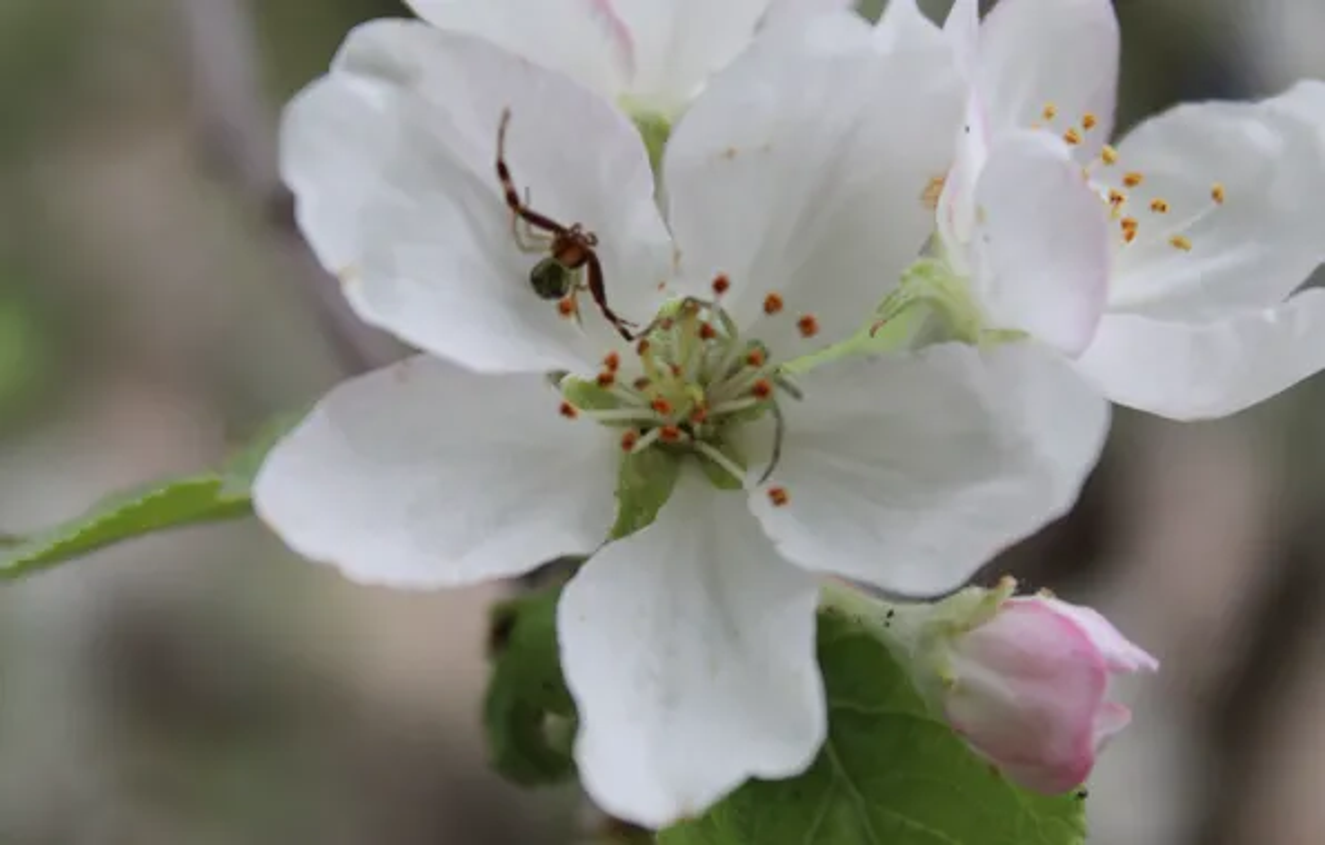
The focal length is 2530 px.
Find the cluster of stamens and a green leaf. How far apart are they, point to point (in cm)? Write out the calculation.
Cluster of stamens: pixel (694, 385), depth ~ 13.6 cm
Green leaf: pixel (527, 694), depth ~ 15.1 cm
Gap across the image ~ 2.1 cm
Depth gap = 15.1 - 13.6 = 1.5 cm
Straight-line distance = sqrt(gap across the image**2 + depth gap**2) = sqrt(2.1**2 + 1.5**2) = 2.6 cm
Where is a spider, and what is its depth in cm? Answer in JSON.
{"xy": [556, 250], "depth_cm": 12.7}
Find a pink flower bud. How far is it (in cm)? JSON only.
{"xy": [1041, 690], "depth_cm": 12.6}
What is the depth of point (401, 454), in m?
0.12
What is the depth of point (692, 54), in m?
0.13
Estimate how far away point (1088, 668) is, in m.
0.12
